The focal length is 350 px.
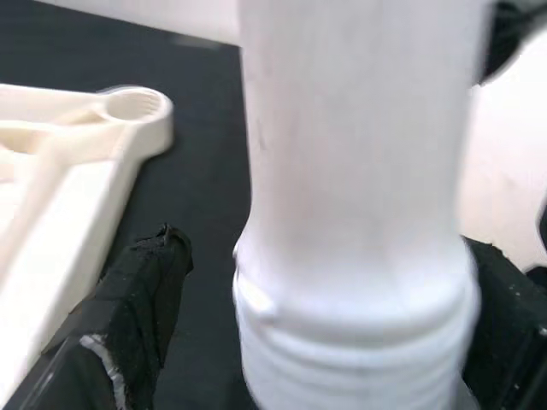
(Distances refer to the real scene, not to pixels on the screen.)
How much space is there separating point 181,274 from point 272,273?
3.1 centimetres

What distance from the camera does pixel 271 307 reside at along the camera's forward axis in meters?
0.064

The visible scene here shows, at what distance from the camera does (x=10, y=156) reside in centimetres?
21.6

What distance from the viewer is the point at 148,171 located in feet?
0.824

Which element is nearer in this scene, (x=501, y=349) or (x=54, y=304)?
(x=501, y=349)

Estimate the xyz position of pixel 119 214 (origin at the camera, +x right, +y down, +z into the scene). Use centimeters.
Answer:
(-10.0, 0.7, 21.9)

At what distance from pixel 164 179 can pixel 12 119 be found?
12.4 cm

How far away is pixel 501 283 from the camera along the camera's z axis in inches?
2.69

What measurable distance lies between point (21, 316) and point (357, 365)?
6.53 inches

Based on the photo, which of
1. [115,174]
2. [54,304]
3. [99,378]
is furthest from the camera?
[115,174]

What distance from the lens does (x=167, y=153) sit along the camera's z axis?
26.5cm

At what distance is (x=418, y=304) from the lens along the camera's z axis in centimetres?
6.0

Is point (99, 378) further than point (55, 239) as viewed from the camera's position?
No

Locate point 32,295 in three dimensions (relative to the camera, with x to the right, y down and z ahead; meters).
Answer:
(-0.119, 0.044, 0.166)

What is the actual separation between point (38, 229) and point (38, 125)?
0.074 m

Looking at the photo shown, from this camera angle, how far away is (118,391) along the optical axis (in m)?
0.059

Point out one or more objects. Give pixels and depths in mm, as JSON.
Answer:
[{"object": "open corner socket", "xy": [129, 106], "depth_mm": 262}]

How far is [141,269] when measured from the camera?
7.0 centimetres
